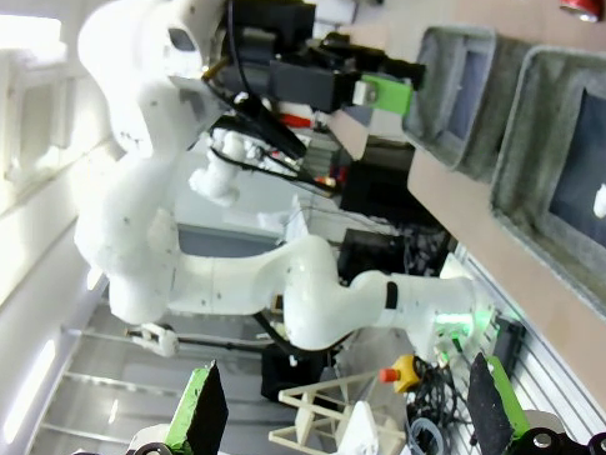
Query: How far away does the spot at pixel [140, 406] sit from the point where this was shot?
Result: 337 cm
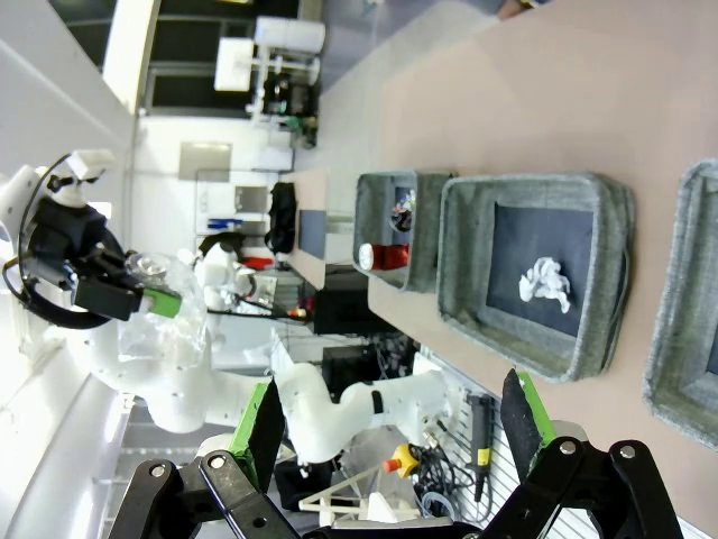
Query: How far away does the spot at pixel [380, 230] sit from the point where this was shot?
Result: 97 cm
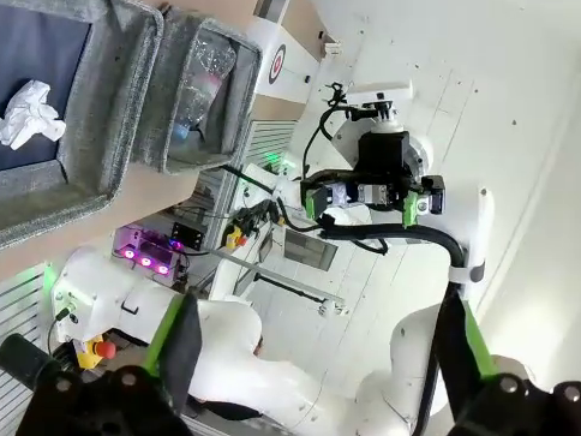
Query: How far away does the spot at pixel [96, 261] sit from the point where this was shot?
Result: 80 cm
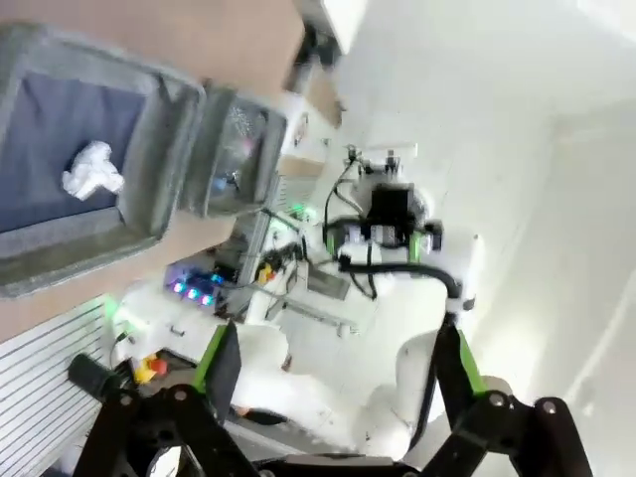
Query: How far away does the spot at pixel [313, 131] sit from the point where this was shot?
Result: 203 cm
